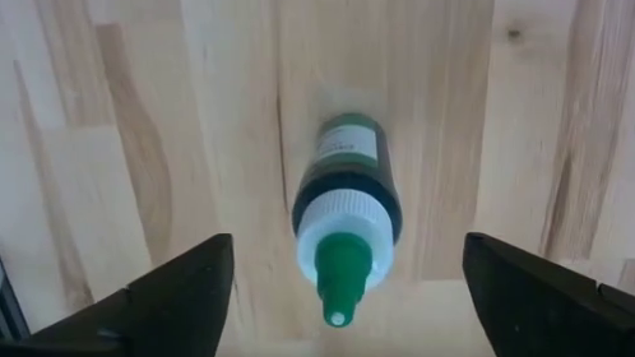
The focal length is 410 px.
1. Tell me how far into the scene the green bottle seen at (x=346, y=207) sits, measured from the camera. Tell me briefly.
Close to 110mm.
2. Is pixel (x=584, y=58) at a shallower depth than pixel (x=356, y=269)? Write 1 for yes and 0 for no.
0
3. What's the distance from my viewpoint to pixel (x=281, y=109)? Tell me briefly.
Its depth is about 194mm.
4. how far between pixel (x=356, y=269) and the green bottle seen at (x=346, y=207)
Tell me briefly.
I'd say 18mm.
